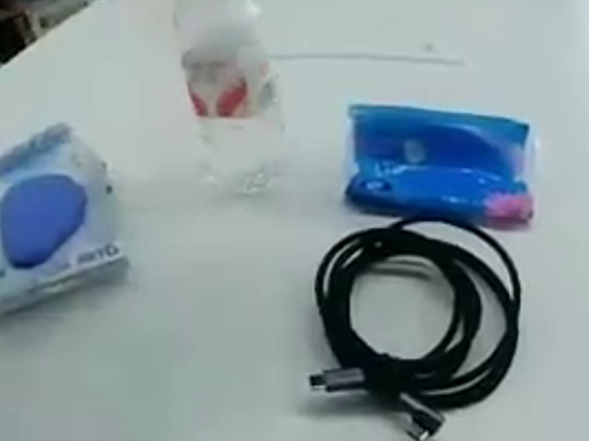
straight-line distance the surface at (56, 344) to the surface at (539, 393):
26.8 centimetres.
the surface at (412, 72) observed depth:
47.0 centimetres.
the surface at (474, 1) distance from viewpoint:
68.8 centimetres.
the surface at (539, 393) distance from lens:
20.1 centimetres.
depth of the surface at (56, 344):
23.9 centimetres.
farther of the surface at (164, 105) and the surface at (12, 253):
The surface at (164, 105).
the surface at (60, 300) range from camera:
26.7 centimetres.
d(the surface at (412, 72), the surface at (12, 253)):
41.7 centimetres.
